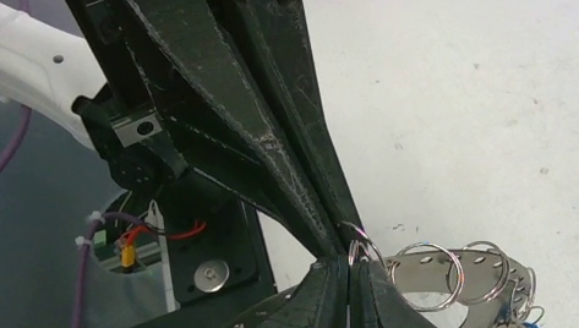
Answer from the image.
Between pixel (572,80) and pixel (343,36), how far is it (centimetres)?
Just about 24 cm.
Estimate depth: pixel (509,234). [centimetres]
39 cm.
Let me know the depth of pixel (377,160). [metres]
About 0.47 m from the camera.
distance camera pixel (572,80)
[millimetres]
That's 468 mm.
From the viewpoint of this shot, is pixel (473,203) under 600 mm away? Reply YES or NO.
YES
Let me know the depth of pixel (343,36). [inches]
23 in, roughly.
